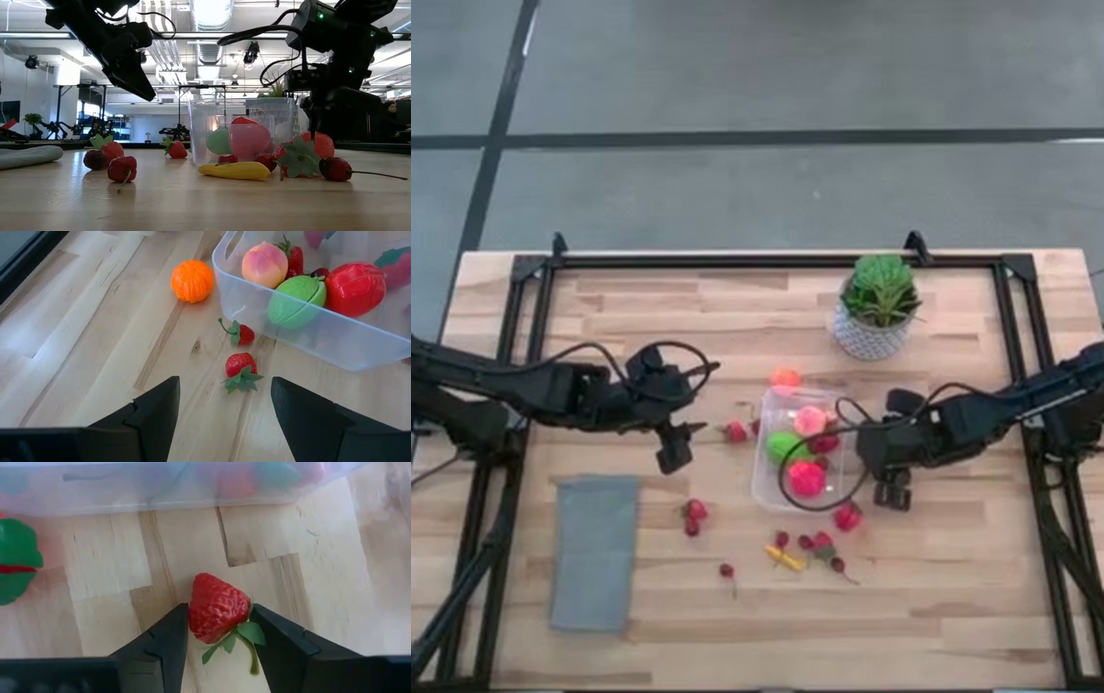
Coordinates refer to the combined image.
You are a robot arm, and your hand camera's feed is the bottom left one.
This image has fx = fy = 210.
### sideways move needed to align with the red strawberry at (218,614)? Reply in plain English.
With respect to the gripper tips, the lateral displacement of the red strawberry at (218,614) is 0.4 cm to the left.

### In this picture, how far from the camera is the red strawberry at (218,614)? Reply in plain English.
The camera's distance to the red strawberry at (218,614) comes out to 9.7 cm.

